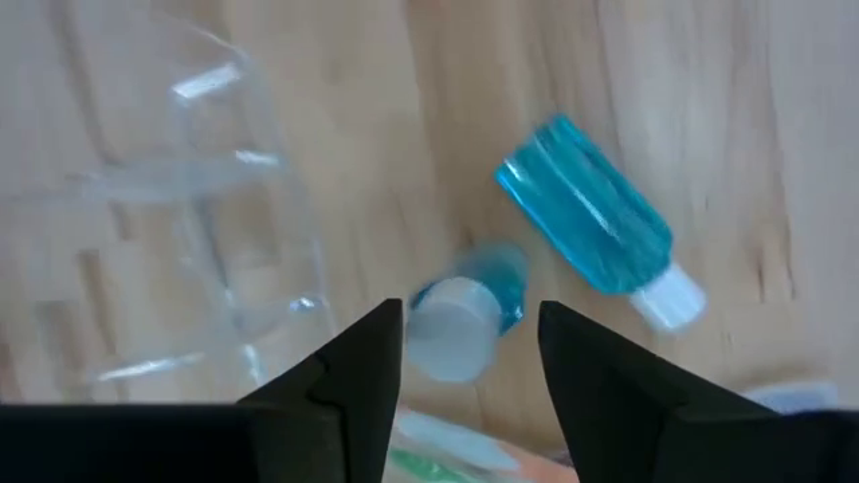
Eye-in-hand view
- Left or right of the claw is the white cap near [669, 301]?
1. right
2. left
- 1
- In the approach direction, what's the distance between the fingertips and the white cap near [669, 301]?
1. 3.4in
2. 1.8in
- 2
